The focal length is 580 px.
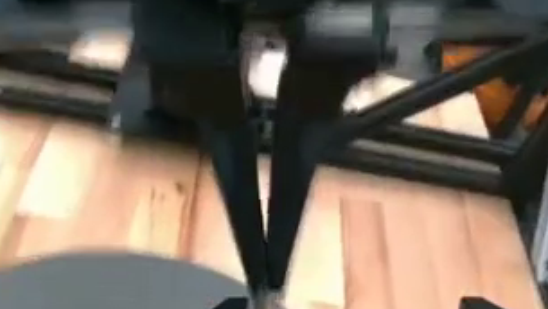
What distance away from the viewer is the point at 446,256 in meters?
0.54

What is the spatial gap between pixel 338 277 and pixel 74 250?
0.22 meters

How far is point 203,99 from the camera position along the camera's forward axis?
6.27 inches

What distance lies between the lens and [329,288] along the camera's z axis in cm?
48.4

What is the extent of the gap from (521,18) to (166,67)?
9.2 cm

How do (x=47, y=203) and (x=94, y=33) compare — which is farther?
(x=47, y=203)

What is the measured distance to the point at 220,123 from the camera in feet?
0.54

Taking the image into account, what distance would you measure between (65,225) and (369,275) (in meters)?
0.26

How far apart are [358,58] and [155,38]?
52mm

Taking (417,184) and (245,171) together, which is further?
(417,184)

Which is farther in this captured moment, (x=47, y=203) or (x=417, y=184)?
(x=417, y=184)

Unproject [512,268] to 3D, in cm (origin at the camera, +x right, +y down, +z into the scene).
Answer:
(23.3, 11.0, 54.5)

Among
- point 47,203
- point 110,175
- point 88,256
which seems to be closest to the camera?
point 88,256

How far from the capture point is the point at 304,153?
166 mm

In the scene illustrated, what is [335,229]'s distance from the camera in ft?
1.75

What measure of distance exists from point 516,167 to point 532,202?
40 millimetres

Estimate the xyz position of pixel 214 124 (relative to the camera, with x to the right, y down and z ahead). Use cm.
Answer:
(-1.6, -0.8, 16.4)

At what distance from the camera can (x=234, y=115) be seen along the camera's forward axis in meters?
0.16

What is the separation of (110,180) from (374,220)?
0.807 ft

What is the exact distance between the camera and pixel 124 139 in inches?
22.21

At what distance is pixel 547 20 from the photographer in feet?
0.50

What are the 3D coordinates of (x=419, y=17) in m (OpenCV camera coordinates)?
(0.041, -0.038, 0.167)

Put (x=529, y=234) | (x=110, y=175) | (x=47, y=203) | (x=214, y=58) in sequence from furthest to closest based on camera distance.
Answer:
(x=529, y=234), (x=110, y=175), (x=47, y=203), (x=214, y=58)
